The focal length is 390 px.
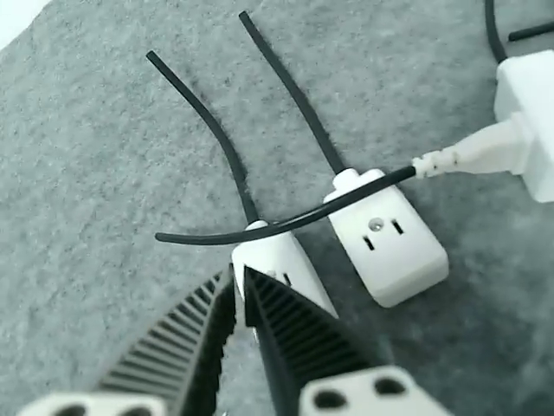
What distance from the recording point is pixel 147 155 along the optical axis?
24.3cm

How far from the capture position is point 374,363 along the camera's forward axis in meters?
0.080

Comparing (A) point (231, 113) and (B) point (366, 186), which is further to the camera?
(A) point (231, 113)

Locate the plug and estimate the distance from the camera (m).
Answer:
(485, 152), 0.139 m

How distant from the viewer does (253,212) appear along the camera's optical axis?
18.9cm

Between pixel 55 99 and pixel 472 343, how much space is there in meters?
0.324

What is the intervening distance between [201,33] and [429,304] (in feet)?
0.730

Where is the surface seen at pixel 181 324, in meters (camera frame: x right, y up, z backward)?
(-0.023, -0.028, -0.096)

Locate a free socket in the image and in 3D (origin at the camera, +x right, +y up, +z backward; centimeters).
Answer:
(391,249), at (4.3, -1.5, -14.4)

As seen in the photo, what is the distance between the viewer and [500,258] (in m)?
0.147

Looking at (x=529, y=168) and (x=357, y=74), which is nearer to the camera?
(x=529, y=168)

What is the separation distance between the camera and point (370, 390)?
0.229 feet

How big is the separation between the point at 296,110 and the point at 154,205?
0.097m

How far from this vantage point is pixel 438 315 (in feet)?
0.486

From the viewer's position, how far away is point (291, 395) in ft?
0.241

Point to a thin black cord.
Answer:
(286, 224)

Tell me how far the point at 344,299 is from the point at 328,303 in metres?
0.014

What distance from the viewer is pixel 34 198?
27.3 cm

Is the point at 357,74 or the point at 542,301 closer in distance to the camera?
the point at 542,301

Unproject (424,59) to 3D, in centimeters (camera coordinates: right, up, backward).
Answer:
(7.2, 7.3, -19.0)
